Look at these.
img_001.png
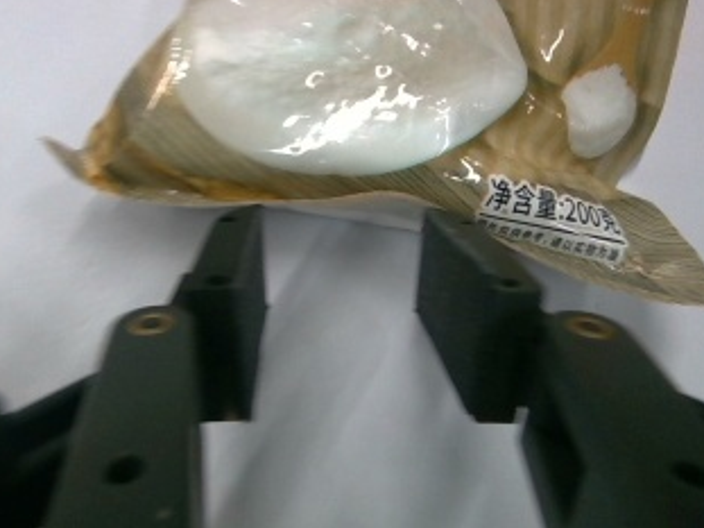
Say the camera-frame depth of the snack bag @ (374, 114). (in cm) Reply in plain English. Around 11.0 centimeters.
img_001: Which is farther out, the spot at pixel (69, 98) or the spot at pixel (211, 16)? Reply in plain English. The spot at pixel (69, 98) is the farther one.
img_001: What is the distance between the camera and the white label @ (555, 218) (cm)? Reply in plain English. About 10.9 centimeters.
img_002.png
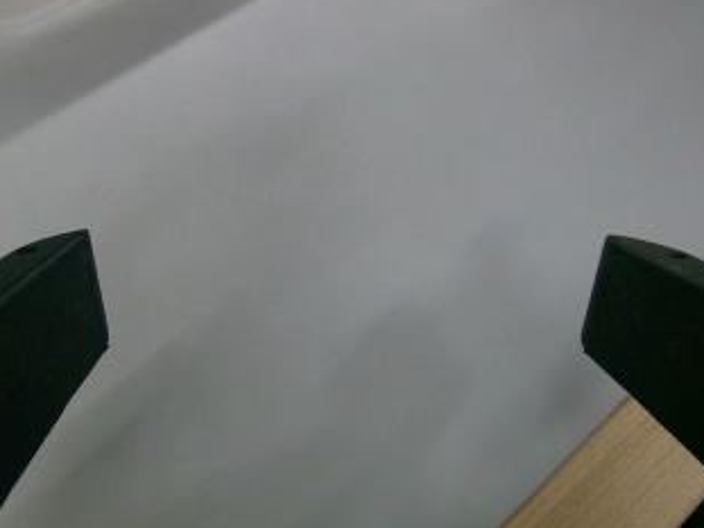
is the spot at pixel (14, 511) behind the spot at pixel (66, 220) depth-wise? nope
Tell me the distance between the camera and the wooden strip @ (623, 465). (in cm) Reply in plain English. Maybe 11.8 centimeters.
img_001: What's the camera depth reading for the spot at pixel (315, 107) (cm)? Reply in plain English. It's about 11.1 centimeters away.
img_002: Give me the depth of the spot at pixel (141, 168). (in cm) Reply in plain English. About 13.7 centimeters.
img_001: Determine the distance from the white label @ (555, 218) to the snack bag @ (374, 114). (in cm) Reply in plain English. The distance is about 4.5 centimeters.
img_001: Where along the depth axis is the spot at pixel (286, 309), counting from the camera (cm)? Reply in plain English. I'd estimate 12.4 centimeters.
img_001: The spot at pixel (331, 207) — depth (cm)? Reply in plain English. I'd say 11.8 centimeters.
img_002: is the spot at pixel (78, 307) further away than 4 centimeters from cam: yep
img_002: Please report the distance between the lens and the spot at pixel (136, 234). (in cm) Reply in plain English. It's about 12.9 centimeters away.
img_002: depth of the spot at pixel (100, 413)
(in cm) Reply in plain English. 11.0 centimeters or so.
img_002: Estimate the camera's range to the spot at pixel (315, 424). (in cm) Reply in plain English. Somewhere near 11.4 centimeters.
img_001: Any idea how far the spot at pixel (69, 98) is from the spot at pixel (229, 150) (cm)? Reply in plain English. Close to 7.4 centimeters.
